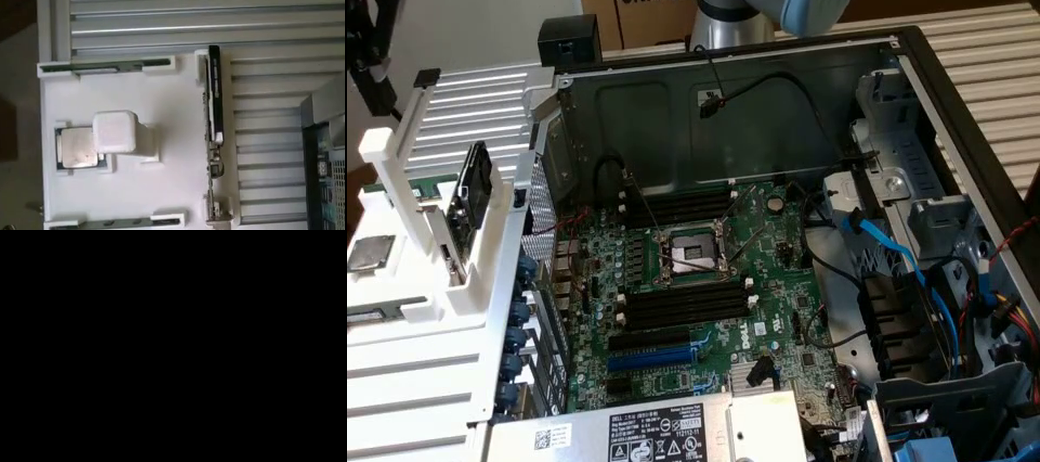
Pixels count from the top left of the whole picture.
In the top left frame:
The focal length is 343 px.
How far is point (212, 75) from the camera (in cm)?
31.1
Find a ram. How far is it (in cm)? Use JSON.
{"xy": [131, 66], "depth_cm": 36.9}
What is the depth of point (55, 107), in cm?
37.8
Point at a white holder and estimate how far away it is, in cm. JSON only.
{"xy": [170, 192], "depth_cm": 37.6}
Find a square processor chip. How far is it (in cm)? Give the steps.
Pixel: (79, 148)
Edge pixels: (78, 127), (80, 168)
Apparent size = sqrt((80 - 78)**2 + (168 - 127)**2) = 41 px
True size ~ 4.4 cm
Depth = focal length * true size / apparent size = 343 * 4.4 / 41 = 36.8 cm
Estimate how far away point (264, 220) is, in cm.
38.8
